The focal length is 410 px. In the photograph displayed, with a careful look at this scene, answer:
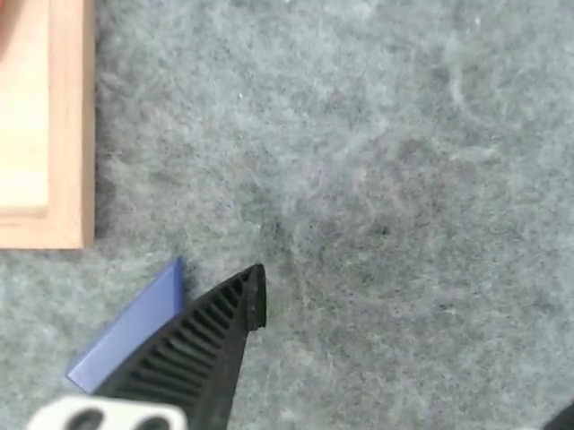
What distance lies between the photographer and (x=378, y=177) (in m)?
0.139

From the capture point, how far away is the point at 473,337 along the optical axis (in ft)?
0.468

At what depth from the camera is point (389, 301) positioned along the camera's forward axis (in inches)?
5.53

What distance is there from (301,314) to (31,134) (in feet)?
0.342

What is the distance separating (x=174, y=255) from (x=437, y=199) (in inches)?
3.59

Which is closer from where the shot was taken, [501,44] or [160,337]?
[160,337]

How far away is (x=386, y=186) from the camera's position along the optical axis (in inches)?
5.47

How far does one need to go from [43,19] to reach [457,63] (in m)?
0.133

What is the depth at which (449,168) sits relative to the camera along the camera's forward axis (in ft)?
0.460

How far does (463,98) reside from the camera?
13.9 centimetres

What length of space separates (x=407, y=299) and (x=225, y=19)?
0.112 m

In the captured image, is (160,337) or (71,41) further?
(71,41)

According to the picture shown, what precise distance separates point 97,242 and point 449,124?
124mm

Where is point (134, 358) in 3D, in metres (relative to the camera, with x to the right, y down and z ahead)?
(-0.031, 0.031, 0.085)

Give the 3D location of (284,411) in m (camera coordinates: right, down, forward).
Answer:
(0.001, 0.069, 0.139)

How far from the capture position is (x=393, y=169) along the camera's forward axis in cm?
13.9

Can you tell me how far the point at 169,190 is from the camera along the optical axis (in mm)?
135

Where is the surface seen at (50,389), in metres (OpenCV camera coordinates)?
(-0.076, 0.059, 0.135)

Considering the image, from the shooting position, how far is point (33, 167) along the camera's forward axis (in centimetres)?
12.9

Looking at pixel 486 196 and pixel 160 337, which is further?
pixel 486 196
